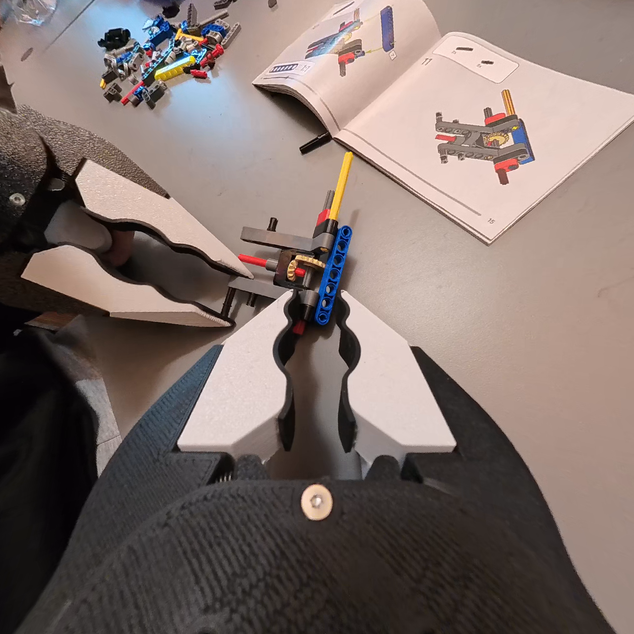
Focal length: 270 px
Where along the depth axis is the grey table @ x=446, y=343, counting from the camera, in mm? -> approximately 132 mm
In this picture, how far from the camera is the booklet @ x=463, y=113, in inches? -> approximately 7 in
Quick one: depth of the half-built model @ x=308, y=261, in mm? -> approximately 149 mm
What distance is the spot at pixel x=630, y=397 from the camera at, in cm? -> approximately 10 cm
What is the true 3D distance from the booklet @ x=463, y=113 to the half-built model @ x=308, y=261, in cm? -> approximately 14 cm
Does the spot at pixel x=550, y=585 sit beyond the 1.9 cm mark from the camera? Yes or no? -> yes
